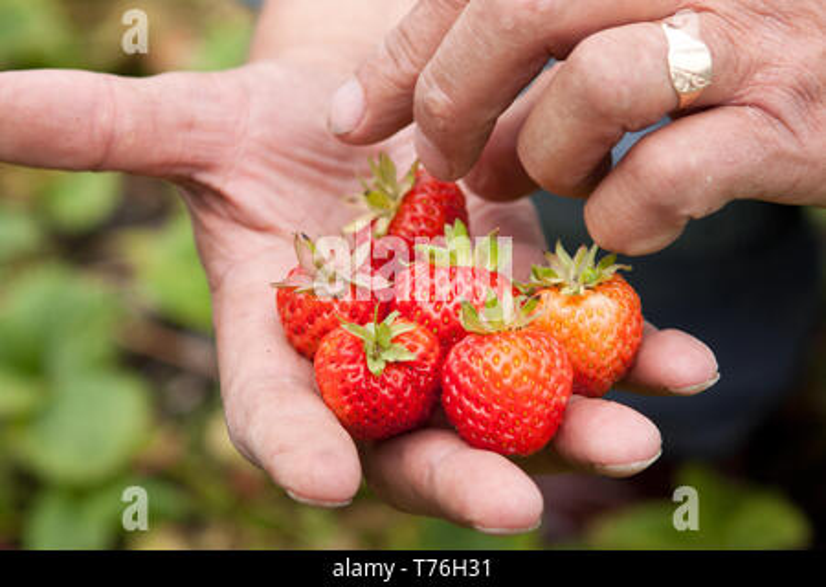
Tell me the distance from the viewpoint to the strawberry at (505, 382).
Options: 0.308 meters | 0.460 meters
0.308 meters
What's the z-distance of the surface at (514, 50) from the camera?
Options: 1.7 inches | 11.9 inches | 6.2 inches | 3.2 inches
11.9 inches
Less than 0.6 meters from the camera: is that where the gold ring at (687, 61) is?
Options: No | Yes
Yes
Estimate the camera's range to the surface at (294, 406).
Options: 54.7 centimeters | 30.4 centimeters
30.4 centimeters
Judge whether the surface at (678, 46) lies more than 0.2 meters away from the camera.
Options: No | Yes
Yes
